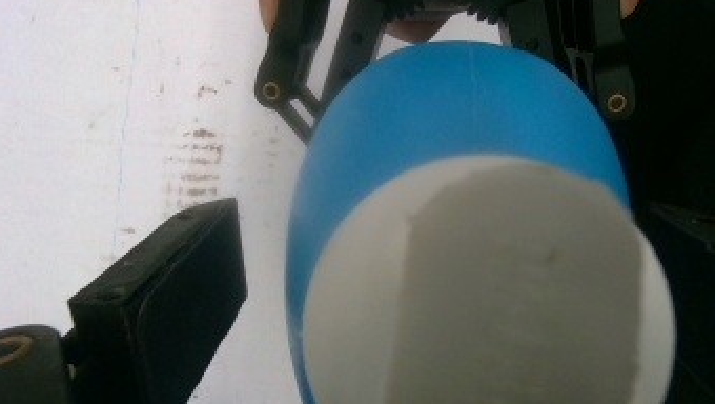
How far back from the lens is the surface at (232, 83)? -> Its depth is about 35.4 cm.
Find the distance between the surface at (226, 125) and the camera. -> The surface at (226, 125) sits about 35.5 cm away.
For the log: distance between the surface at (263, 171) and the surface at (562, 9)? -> Around 27.7 cm, point to point.
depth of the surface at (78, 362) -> 7.8 cm.
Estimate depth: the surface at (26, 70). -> About 36.5 cm.
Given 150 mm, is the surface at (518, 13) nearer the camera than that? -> Yes
